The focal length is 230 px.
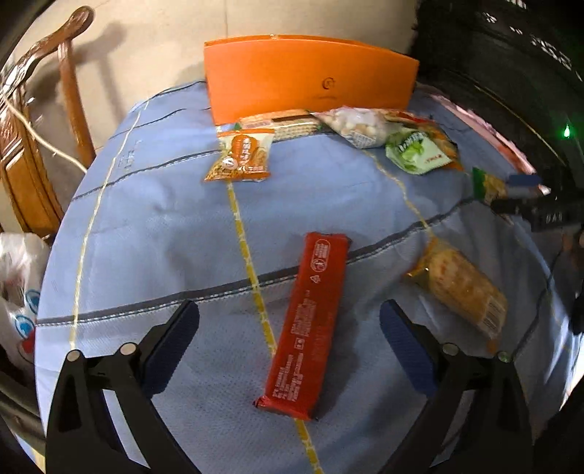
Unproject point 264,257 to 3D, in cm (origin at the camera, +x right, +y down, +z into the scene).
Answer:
(-1.7, 1.1, 14.4)

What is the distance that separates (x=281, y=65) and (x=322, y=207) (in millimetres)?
193

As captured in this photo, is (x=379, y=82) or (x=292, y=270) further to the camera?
(x=379, y=82)

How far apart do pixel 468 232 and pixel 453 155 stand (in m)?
0.134

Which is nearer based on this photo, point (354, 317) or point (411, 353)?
point (411, 353)

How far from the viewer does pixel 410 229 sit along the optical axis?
0.524 feet

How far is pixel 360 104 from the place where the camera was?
0.938 ft

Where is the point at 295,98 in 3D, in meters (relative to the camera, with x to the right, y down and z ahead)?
(0.007, -0.187, 0.254)

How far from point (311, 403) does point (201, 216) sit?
0.146 meters

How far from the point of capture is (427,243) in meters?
0.152

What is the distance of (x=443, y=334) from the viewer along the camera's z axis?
113 mm

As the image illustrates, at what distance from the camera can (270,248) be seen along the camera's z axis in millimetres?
149

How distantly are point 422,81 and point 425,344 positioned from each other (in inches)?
25.59

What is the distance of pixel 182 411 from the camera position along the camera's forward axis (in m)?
0.080

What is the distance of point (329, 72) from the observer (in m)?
0.233

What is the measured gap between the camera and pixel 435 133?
0.239 meters

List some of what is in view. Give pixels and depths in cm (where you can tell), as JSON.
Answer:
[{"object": "long red snack bar", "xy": [308, 325], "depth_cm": 10.9}, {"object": "wooden chair", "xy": [33, 153]}, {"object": "open orange box", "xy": [310, 84], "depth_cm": 24.3}, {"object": "orange packet", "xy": [241, 157], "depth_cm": 19.7}, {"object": "blue cloth", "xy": [153, 233], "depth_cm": 15.0}, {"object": "clear-wrapped cracker roll", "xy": [464, 288]}]

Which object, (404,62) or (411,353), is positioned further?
(404,62)
